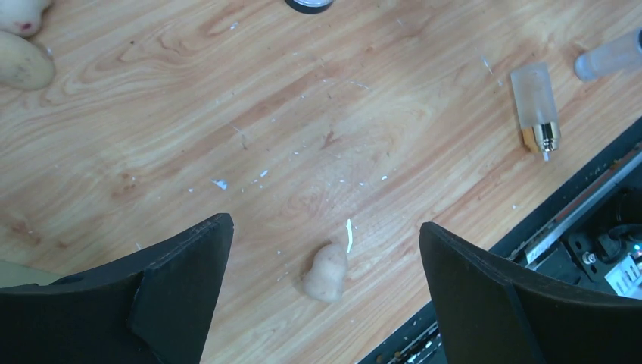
I'm trying to figure out if the sponge or the black rail is closer to the camera. Which?
Answer:
sponge
What's the minimum gripper opening that fits around the sponge (cm)?
Answer:
3.2
Distance from the sponge at (327, 271) to the black rail at (576, 204) (cm)?
Answer:
33.1
